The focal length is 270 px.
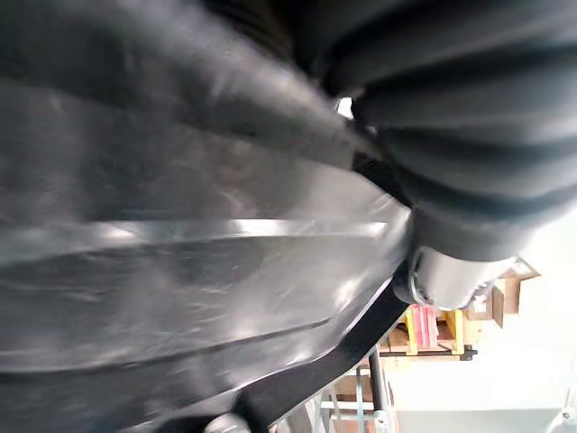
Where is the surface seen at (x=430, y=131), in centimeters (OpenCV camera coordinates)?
(3.1, -2.2, 6.3)

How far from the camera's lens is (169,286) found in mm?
103

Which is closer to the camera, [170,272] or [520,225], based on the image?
[520,225]

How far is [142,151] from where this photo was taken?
8.3cm

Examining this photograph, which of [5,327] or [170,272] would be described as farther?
[170,272]

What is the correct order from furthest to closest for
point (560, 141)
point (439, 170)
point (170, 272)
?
1. point (170, 272)
2. point (439, 170)
3. point (560, 141)

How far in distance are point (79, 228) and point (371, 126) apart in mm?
89

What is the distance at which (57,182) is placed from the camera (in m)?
0.07

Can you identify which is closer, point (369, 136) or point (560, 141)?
point (560, 141)

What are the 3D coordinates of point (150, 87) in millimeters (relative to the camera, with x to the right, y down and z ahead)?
(-36, -35, 68)

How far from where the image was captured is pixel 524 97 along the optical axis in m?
0.05

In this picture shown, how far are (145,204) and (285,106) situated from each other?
0.182 ft

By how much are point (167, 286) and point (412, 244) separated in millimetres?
94

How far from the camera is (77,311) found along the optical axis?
0.08 meters

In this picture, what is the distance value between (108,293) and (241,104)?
0.07 meters

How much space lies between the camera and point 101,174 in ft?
0.26

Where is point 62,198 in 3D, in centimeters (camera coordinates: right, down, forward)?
(-6.5, -0.8, 7.5)

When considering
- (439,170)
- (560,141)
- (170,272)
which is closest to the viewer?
(560,141)

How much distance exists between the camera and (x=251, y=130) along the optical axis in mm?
84

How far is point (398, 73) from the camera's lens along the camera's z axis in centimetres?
5.5

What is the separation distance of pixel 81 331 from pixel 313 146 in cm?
9.8

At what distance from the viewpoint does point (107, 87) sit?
7.1 centimetres

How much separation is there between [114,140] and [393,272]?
0.12m
